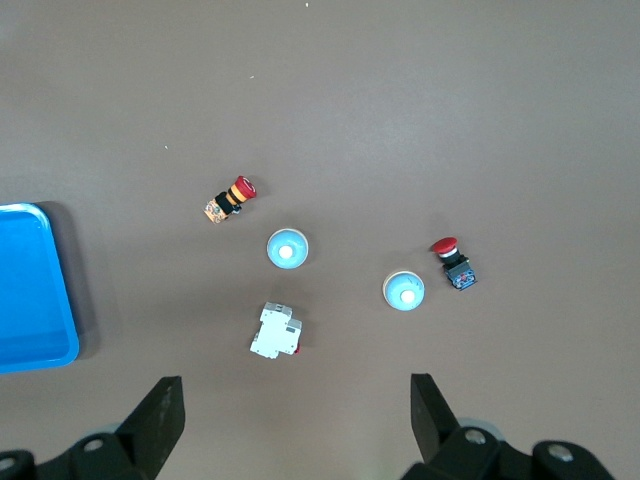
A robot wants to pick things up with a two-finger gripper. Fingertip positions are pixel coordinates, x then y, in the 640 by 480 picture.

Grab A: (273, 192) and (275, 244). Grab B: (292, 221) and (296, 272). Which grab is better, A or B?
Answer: B

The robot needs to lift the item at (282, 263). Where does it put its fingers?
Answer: [[265, 235], [311, 258]]

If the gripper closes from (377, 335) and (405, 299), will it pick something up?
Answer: No

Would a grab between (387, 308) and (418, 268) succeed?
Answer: Yes

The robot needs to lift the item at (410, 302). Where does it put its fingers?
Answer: [[381, 302], [424, 274]]

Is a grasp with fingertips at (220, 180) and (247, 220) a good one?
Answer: Yes

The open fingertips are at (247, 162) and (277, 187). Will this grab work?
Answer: No

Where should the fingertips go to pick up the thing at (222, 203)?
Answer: [[220, 185], [245, 215]]

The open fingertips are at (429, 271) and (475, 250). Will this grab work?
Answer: Yes

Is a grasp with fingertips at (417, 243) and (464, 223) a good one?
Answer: No

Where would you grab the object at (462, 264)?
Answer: [[436, 270], [470, 253]]

